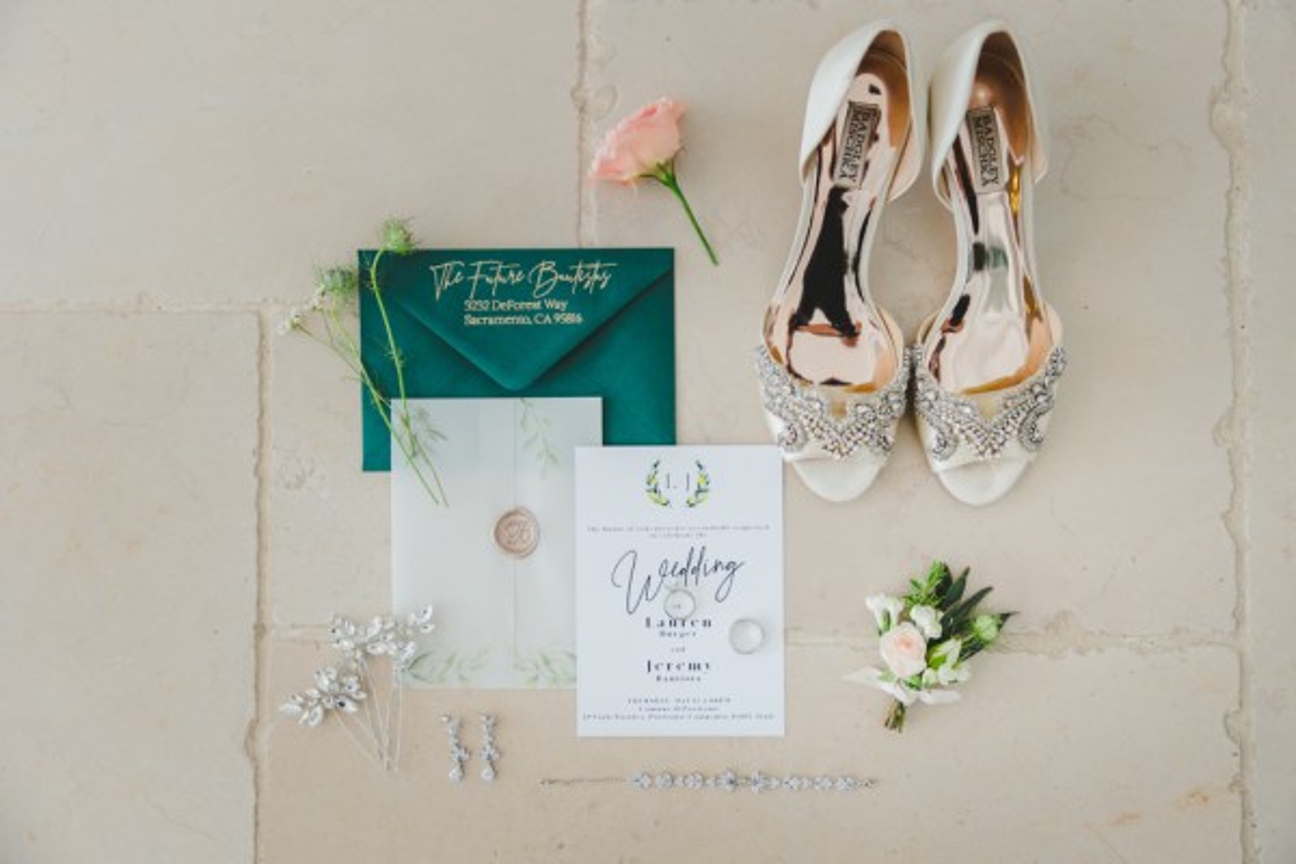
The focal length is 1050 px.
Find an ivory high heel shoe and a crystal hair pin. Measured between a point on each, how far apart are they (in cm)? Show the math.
Ivory high heel shoe: at (992, 281), depth ≈ 60.2 cm
Crystal hair pin: at (361, 683), depth ≈ 61.8 cm
Offset across the image ≈ 43.4 cm
Depth offset = 61.8 − 60.2 = 1.6 cm
Total distance = √(offset across the image² + depth offset²) = √(43.4² + 1.6²) = 43.4 cm
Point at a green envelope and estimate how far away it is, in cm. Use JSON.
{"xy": [525, 333], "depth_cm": 61.2}
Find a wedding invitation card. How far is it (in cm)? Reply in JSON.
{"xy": [679, 592], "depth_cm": 61.5}
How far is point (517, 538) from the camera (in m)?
0.618
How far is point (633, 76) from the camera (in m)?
0.621
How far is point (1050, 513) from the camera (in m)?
0.614
